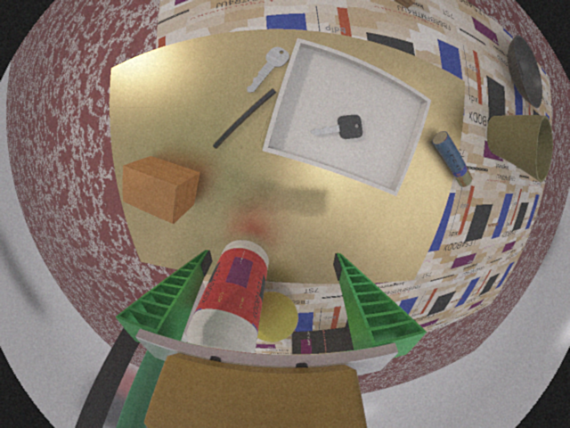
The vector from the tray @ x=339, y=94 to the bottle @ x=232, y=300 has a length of 192 millimeters.
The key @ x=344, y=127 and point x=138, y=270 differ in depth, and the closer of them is the key @ x=344, y=127.
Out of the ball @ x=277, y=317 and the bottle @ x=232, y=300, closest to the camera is the bottle.
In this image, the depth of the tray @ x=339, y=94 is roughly 143 millimeters.
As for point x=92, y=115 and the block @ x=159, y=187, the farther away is point x=92, y=115.
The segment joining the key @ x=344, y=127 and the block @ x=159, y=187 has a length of 165 millimeters.
